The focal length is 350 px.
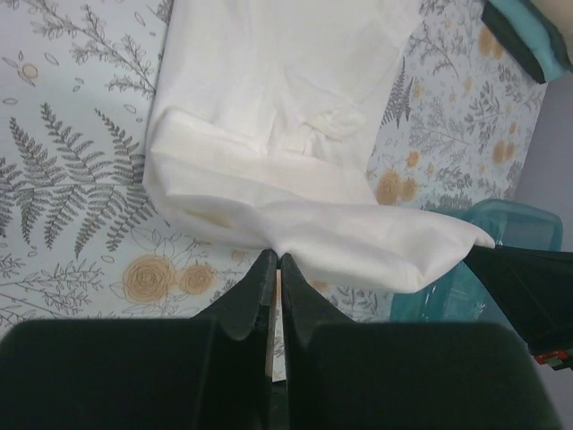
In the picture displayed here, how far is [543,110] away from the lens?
2.146 feet

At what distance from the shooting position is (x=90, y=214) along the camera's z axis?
0.24m

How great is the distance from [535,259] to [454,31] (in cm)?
32.2

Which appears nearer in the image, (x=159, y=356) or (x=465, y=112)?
(x=159, y=356)

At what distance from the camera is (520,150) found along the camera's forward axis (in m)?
0.62

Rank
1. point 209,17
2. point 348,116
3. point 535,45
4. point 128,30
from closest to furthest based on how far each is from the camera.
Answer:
point 128,30, point 209,17, point 348,116, point 535,45

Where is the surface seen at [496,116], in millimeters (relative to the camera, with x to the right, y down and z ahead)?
(337, -159, 540)

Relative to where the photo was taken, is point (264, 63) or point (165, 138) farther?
point (264, 63)

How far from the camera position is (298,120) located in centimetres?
32.3

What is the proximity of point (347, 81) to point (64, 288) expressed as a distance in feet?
1.00

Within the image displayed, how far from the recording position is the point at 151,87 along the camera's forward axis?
0.809ft

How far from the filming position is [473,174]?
53.9 cm

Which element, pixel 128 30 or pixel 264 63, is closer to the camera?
pixel 128 30

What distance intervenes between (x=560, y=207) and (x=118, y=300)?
0.73 m

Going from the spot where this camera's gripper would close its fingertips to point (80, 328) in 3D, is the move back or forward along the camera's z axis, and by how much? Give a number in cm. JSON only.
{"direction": "back", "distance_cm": 11.6}

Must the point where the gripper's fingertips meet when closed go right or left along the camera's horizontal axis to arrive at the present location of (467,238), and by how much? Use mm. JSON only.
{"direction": "right", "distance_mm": 144}

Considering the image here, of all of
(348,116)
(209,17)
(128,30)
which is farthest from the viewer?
(348,116)

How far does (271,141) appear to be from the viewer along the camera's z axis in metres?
0.31

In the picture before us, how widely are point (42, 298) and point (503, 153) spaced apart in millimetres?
659

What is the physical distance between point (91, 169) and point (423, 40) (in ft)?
1.25

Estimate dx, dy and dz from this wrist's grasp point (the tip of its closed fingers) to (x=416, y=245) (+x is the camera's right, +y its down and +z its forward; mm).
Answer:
(97, 1, 94)

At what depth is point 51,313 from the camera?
24.1cm

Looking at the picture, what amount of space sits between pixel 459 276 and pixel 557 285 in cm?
31.8

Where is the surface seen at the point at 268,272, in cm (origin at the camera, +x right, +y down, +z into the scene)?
(-0.4, 1.8, 11.4)

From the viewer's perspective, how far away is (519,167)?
2.075 feet

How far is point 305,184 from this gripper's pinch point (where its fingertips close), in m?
0.19

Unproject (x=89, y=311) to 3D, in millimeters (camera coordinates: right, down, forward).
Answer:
(-139, 68, 255)
